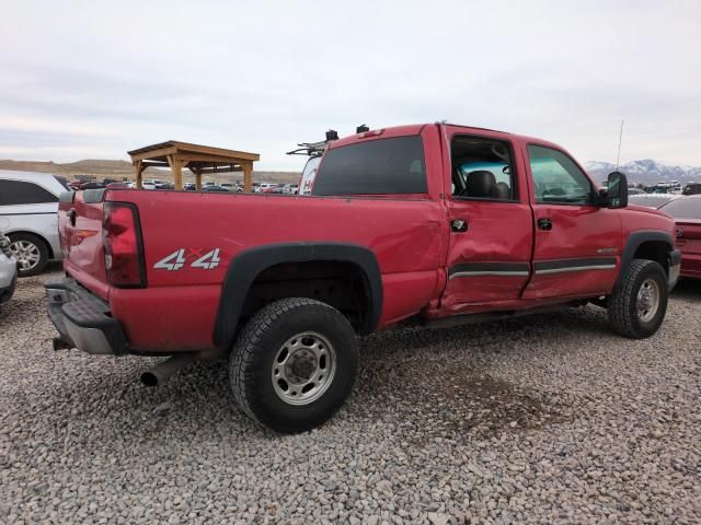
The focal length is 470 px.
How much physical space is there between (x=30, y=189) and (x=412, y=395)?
7595 mm

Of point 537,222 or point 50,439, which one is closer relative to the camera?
point 50,439

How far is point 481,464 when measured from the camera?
2467 millimetres

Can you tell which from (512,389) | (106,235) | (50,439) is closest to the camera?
(106,235)

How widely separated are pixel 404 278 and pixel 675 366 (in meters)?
2.60

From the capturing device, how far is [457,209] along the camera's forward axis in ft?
10.6

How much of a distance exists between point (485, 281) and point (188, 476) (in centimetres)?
232

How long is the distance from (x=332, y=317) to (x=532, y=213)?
6.25 feet

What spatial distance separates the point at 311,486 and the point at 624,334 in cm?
370

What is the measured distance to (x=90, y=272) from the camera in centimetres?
266

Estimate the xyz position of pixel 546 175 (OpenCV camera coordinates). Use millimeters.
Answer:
(1636, -728, 3912)

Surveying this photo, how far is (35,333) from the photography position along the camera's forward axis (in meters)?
4.68

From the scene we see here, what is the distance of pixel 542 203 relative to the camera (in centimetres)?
375

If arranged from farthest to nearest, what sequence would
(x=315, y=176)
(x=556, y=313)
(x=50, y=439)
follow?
1. (x=556, y=313)
2. (x=315, y=176)
3. (x=50, y=439)

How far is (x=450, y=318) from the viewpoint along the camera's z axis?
11.6 feet

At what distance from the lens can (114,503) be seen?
216cm

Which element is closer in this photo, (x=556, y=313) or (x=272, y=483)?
(x=272, y=483)

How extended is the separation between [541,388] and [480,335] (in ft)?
4.14

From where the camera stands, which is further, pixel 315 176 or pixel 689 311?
pixel 689 311

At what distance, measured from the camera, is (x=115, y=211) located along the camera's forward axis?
7.18 ft

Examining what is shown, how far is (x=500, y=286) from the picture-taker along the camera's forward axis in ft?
11.7

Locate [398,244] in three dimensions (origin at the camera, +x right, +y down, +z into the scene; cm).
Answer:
(30, -11, 296)

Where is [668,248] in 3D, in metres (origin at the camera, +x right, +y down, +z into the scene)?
(3.28, -0.14, 4.82)
